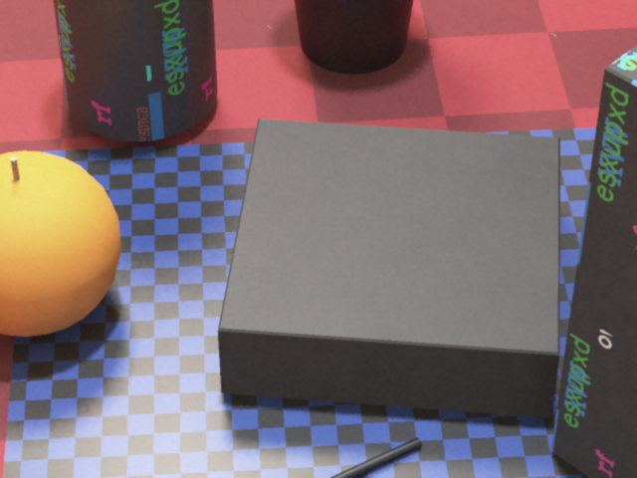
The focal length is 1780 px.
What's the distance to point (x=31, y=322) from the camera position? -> approx. 0.667 m
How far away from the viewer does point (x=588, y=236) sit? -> approx. 0.576 m
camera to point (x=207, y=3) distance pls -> approx. 0.750 m
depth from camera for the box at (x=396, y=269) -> approx. 0.673 m
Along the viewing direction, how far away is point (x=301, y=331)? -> approx. 0.650 m
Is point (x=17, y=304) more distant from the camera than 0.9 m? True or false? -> false
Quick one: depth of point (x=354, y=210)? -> approx. 0.696 m
